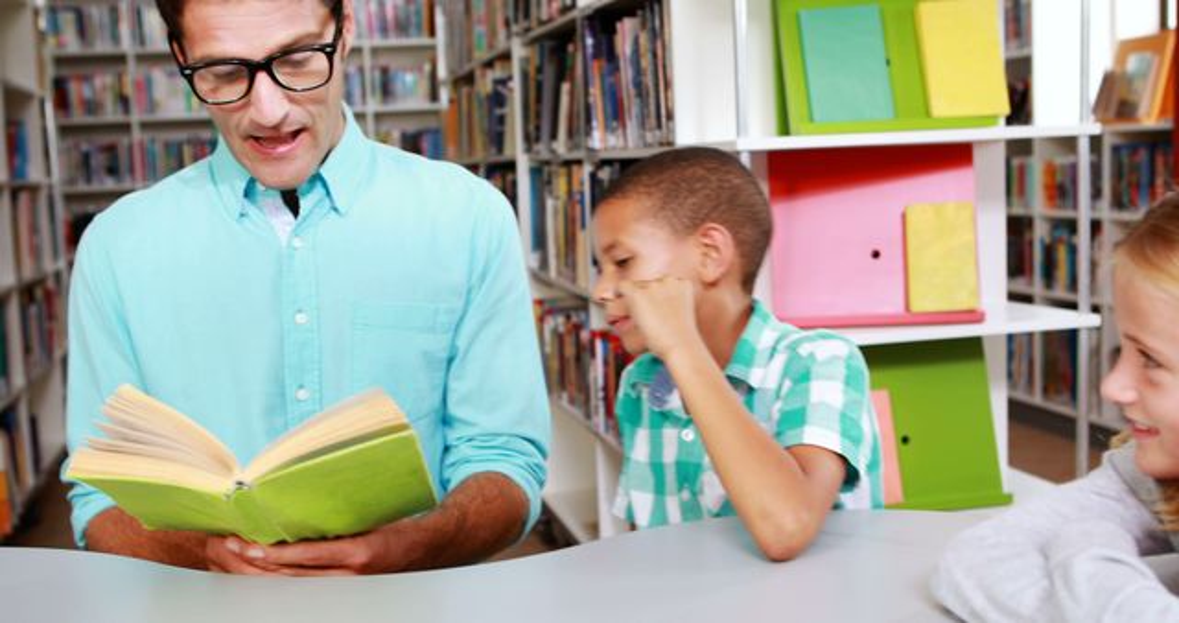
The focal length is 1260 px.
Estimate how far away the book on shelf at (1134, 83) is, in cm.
457.8
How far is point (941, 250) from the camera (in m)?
2.234
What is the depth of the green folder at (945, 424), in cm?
228.3
